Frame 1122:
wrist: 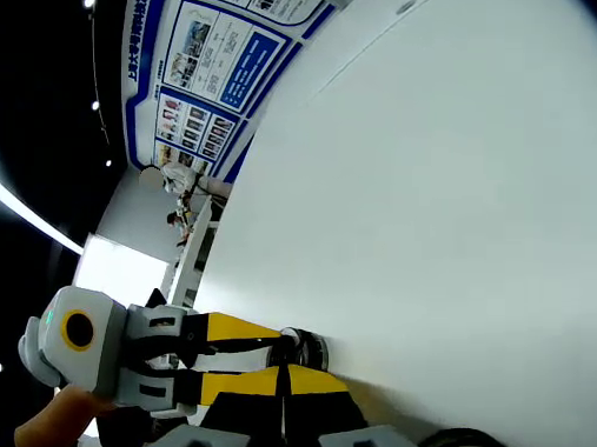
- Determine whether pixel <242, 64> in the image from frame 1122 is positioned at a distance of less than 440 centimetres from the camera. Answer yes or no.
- Yes.
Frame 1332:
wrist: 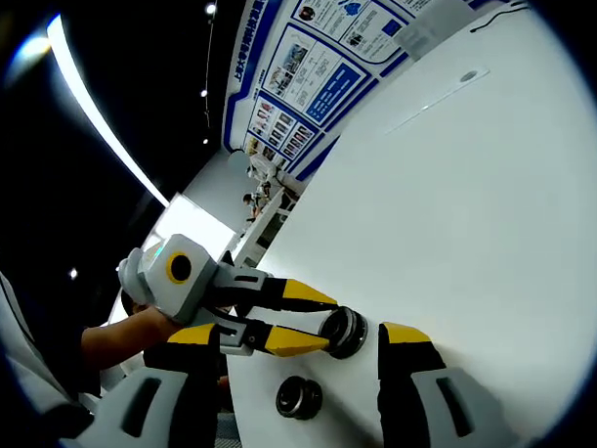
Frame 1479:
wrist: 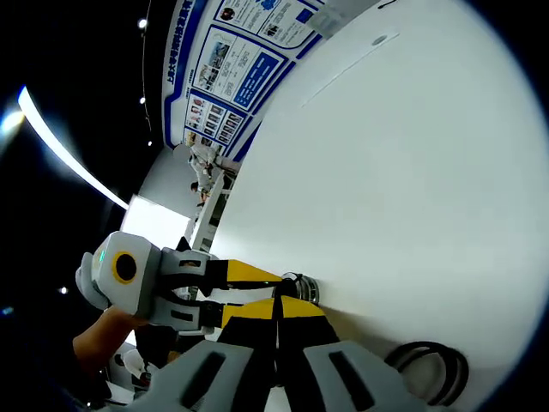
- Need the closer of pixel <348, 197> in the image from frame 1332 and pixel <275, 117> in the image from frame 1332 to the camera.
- Pixel <348, 197> in the image from frame 1332.
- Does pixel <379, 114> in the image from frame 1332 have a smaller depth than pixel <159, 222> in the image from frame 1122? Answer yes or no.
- Yes.
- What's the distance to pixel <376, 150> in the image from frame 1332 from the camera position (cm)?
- ~37.9 centimetres.
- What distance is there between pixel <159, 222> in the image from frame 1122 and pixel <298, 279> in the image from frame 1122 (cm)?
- ~428.7 centimetres.
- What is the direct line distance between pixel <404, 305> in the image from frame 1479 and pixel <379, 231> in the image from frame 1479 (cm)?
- ~5.1 centimetres.
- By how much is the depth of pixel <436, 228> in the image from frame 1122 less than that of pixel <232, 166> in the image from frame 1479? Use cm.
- 203.1 centimetres.
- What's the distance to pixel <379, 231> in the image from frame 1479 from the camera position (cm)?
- ~10.4 centimetres.
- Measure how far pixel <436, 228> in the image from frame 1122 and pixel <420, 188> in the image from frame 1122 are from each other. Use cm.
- ~2.7 centimetres.
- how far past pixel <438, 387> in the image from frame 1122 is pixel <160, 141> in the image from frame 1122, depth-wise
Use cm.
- ~299.2 centimetres.
